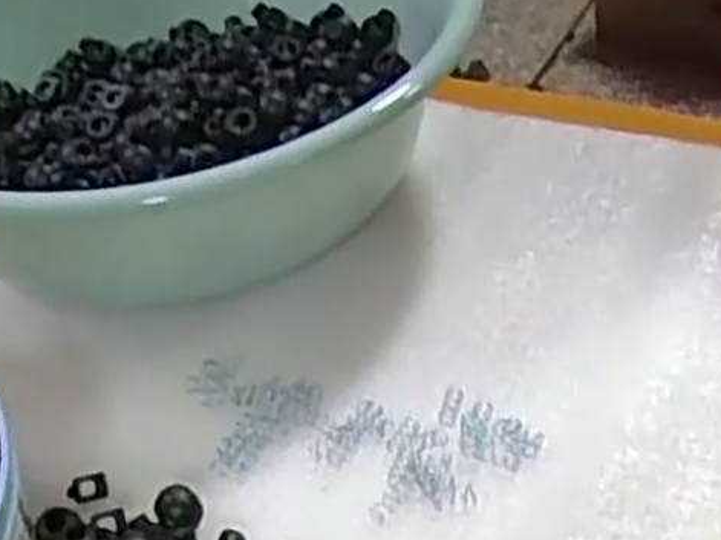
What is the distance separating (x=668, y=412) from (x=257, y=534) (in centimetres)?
15.5

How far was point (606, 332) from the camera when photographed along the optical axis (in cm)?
47.4

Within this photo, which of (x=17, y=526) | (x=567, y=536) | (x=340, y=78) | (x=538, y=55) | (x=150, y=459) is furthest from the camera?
(x=538, y=55)

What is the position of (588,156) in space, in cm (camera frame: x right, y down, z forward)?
(10.7, -5.3, 55.8)

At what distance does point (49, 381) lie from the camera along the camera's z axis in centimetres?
47.6

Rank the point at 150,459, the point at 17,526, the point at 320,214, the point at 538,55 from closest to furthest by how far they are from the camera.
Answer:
the point at 17,526
the point at 150,459
the point at 320,214
the point at 538,55

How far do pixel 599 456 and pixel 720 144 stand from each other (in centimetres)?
19.9

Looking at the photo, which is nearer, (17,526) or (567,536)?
(17,526)

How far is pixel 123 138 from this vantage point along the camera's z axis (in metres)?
0.51

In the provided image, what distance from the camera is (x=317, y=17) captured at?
24.55 inches

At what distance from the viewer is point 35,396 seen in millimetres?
467

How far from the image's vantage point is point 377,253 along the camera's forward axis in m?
0.52

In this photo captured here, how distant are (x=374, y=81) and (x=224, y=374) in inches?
6.73

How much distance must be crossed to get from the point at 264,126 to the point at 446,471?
0.17m

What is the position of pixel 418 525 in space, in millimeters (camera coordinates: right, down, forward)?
(20, 87, 411)

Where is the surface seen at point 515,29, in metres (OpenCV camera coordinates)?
(0.197, -0.306, 1.501)

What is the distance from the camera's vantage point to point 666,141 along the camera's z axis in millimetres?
562

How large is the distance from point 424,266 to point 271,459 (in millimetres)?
120

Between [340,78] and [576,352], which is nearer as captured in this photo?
[576,352]

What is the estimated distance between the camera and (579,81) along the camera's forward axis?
139.8 cm

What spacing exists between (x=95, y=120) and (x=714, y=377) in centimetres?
28.4

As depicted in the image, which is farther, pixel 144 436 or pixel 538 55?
pixel 538 55

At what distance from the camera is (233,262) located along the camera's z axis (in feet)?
1.59
